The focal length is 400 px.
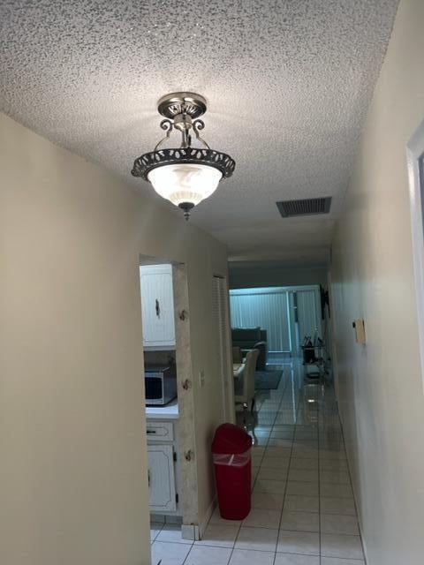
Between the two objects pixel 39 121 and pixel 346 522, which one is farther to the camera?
pixel 346 522

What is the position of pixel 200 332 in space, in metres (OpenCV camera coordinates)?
(-0.09, 0.41, 3.30)

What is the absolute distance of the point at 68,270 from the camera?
160 centimetres

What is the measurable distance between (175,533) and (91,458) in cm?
184

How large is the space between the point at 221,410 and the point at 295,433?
5.84 feet

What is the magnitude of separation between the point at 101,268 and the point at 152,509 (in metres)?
2.26

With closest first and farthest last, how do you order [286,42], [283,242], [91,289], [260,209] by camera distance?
[286,42] → [91,289] → [260,209] → [283,242]

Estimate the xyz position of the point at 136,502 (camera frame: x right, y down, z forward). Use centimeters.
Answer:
(-38, 111, 204)

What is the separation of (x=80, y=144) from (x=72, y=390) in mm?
972

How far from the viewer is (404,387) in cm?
111

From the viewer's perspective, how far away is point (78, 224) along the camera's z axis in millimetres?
1688

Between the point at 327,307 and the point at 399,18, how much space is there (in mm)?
6816

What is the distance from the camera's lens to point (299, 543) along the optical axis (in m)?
2.86

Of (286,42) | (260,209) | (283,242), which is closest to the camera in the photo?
(286,42)

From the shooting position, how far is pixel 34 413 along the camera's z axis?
4.45 ft

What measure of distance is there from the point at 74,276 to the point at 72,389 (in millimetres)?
448

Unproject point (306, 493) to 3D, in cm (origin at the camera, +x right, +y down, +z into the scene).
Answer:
(84, 188, 359)

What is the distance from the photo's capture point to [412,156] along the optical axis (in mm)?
863

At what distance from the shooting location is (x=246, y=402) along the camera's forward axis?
580cm

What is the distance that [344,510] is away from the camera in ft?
10.7

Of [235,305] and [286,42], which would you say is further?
[235,305]

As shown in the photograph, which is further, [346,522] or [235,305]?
[235,305]

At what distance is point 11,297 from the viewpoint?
4.24 ft
